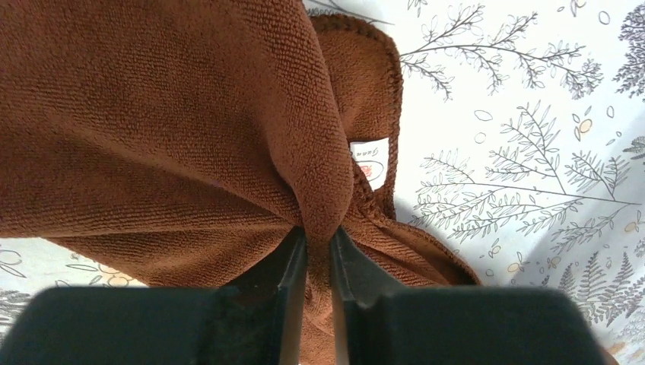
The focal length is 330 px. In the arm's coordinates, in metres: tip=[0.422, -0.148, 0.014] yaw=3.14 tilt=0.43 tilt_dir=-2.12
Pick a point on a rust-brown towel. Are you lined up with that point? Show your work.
Rust-brown towel: at (186, 106)
Where the gripper would land: (312, 214)
Offset right in the picture ≈ -0.048 m
Offset up in the picture ≈ 0.056 m
Picture right, in the arm's axes = (cos(yaw), sin(yaw)) = (cos(3.14), sin(3.14)) = (-1.000, 0.002)
Picture up, in the arm's axes = (-sin(yaw), cos(yaw)) = (-0.002, -1.000)
Move = offset right * picture right + offset up * picture up = -0.048 * (-1.000, 0.002) + 0.056 * (-0.002, -1.000) = (0.048, -0.056) m
New position = tip + move = (0.422, -0.148) + (0.048, -0.056) = (0.470, -0.204) m
Distance to move = sqrt(0.048^2 + (-0.056)^2) = 0.074 m
Lined up (within 0.02 m)? 0.074 >= 0.02, so no
